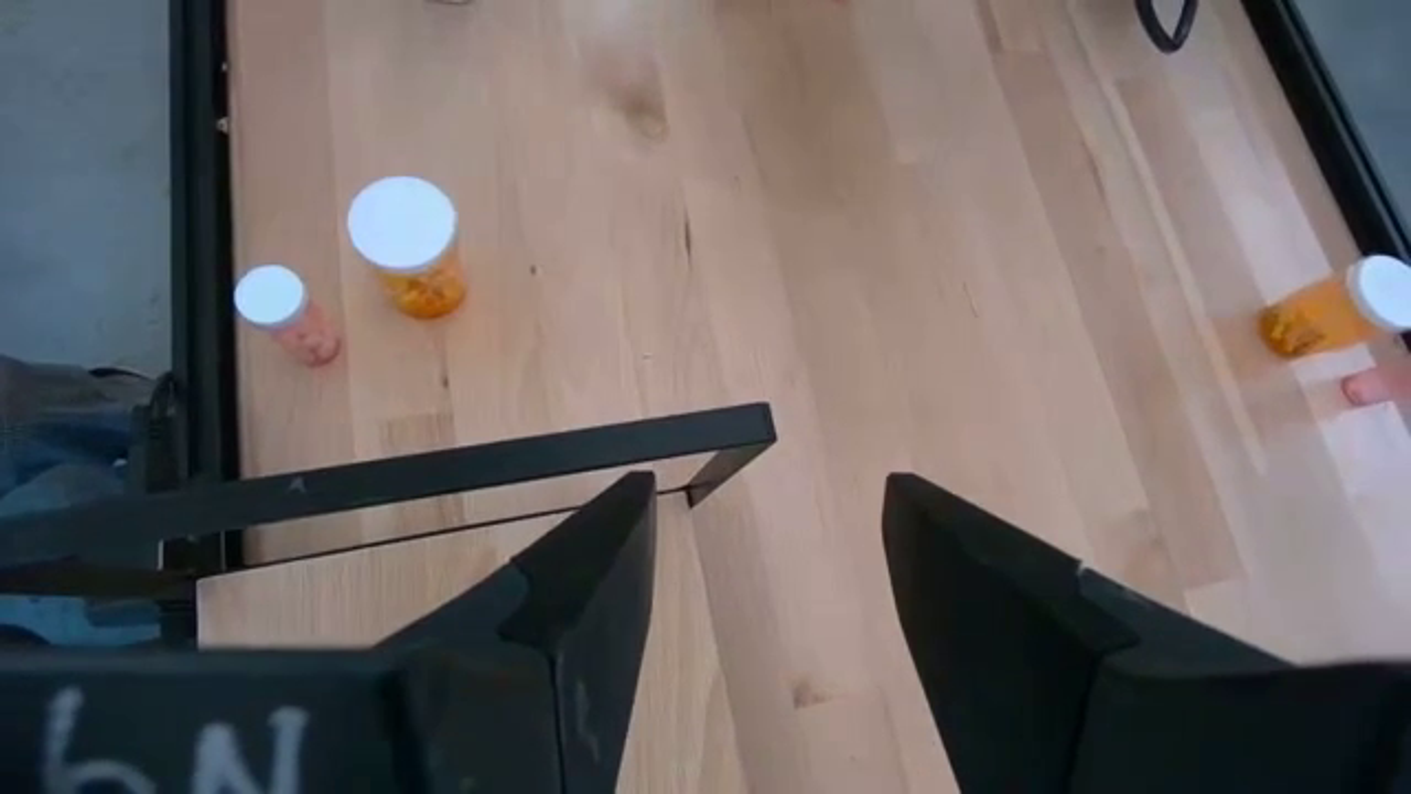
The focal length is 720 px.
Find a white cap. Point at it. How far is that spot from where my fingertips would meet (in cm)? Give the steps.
Where the fingertips would meet: at (777, 518), depth ≈ 10.9 cm
White cap: at (404, 210), depth ≈ 31.5 cm
Forward = object depth - fingertip depth = 31.5 - 10.9 = 20.6 cm
Right of the fingertips ≈ -14.4 cm
Down from the fingertips ≈ -10.0 cm
Straight-line distance = √(forward² + right² + down²) = √(20.6² + (-14.4)² + (-10.0)²) = 27.1 cm
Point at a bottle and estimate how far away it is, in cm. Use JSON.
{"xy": [276, 307], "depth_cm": 29.8}
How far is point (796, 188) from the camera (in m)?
0.435
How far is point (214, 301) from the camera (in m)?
0.351
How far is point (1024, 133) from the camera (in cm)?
48.0
